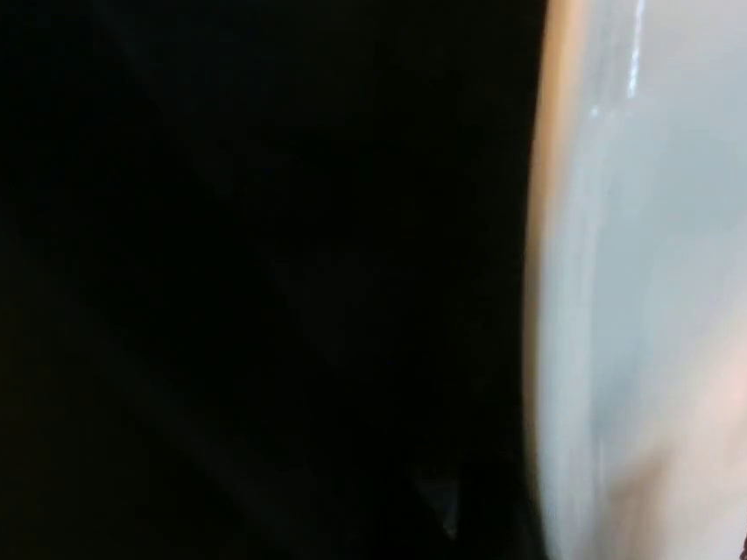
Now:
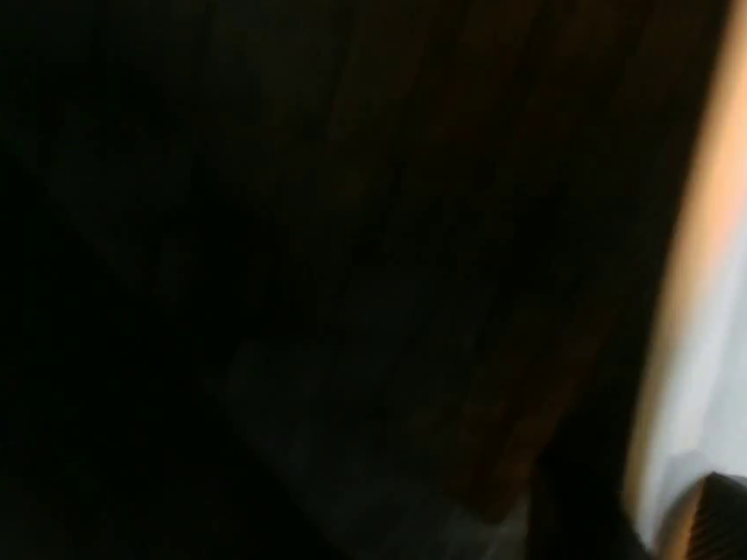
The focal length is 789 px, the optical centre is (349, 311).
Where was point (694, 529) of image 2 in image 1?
on the gripper
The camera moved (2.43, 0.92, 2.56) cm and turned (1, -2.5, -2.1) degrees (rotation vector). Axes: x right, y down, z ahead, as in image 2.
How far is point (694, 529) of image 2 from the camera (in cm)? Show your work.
Match in image 1: it moves with the camera, so can't triangulate
Depth ≈ 10.5 cm
